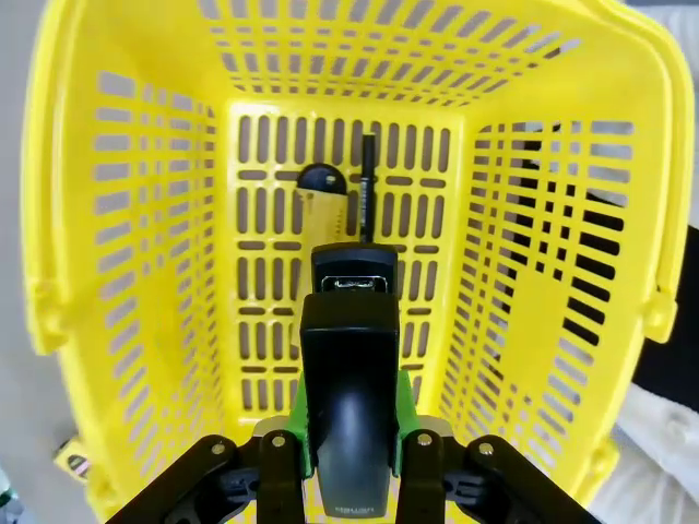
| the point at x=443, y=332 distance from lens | 13 in |
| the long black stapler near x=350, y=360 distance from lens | 4 in |
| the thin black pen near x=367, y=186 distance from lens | 11 in |
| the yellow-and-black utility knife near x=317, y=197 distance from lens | 11 in |
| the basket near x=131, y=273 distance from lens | 6 in |
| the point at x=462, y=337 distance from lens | 12 in |
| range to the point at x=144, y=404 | 7 in |
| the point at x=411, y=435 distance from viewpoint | 4 in |
